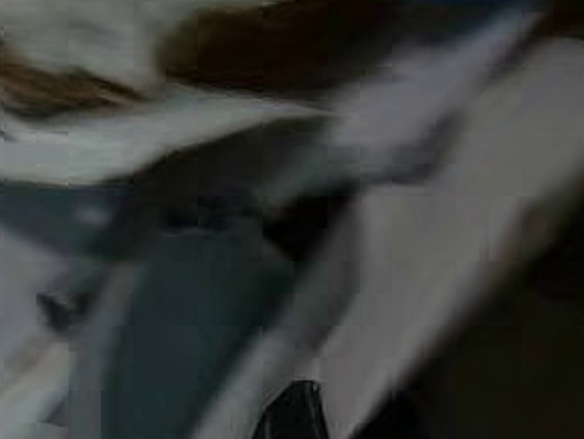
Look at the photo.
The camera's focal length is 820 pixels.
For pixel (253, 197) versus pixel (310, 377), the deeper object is pixel (253, 197).
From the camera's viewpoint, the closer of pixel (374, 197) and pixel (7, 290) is pixel (374, 197).
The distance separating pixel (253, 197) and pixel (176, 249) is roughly 0.015 metres.
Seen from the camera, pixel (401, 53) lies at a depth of 0.141 metres.
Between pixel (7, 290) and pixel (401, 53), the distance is 0.080 metres.
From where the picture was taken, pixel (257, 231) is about 0.128 metres away.
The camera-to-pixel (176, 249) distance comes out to 0.127 metres.
